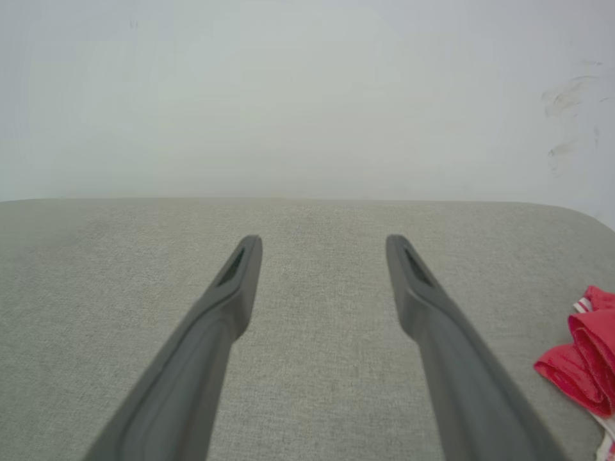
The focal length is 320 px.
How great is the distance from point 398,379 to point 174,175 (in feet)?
2.118

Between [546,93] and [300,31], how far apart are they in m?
0.424

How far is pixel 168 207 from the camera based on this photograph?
487 mm

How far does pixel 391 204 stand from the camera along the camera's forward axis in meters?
0.445

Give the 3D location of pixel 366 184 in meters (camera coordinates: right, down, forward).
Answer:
(0.123, -0.097, 0.645)

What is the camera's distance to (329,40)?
512 millimetres

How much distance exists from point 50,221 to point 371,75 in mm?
563

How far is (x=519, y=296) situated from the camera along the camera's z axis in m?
0.282

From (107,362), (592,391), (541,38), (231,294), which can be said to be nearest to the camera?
(231,294)

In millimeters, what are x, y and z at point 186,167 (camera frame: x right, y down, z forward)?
(-263, -138, 692)

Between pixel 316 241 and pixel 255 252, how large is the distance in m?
0.277

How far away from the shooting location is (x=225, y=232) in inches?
16.01

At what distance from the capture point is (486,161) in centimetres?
57.7

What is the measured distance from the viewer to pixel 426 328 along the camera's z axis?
0.077 m

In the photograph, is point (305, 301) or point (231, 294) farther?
point (305, 301)

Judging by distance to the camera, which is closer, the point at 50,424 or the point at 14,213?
the point at 50,424

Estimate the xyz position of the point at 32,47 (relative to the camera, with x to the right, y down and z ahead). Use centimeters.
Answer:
(-53.5, -35.7, 60.1)

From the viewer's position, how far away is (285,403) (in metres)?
0.220

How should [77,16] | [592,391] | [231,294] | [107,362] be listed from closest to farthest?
1. [231,294]
2. [592,391]
3. [107,362]
4. [77,16]

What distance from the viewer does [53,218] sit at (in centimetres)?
49.0

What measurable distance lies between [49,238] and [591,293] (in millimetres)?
623

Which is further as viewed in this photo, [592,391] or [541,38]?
[541,38]

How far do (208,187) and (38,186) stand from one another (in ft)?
1.540
